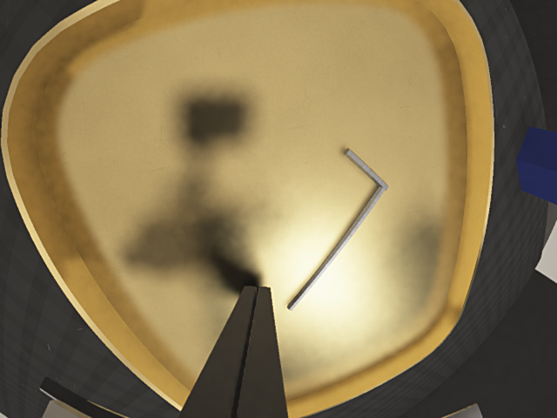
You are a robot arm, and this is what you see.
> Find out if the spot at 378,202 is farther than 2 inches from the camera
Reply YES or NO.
YES
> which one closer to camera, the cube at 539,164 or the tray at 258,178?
tray
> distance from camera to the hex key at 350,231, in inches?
3.9
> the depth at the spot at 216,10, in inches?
2.4
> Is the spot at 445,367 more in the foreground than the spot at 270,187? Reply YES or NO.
NO
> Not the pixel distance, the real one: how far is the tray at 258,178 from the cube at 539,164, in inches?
8.5
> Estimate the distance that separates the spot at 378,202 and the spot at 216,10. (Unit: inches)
3.9
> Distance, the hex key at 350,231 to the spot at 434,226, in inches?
2.4
